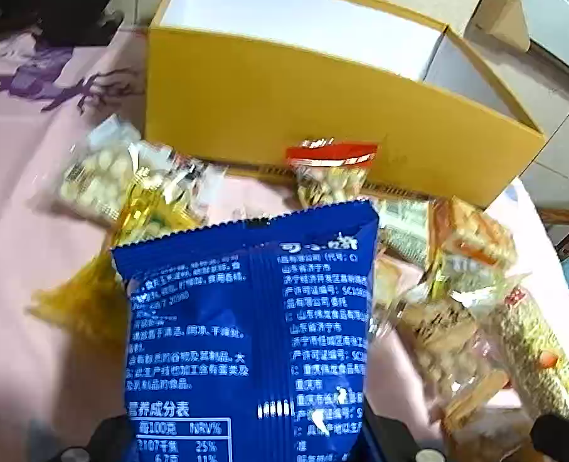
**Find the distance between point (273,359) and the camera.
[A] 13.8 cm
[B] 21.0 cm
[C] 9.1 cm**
[C]

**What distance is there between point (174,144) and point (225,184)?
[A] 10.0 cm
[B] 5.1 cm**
[B]

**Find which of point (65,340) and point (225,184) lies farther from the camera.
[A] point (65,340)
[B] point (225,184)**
[B]

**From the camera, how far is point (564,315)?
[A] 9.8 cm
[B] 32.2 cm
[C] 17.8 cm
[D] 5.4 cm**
[B]

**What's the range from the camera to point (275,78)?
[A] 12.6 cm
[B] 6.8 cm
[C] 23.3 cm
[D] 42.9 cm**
[C]

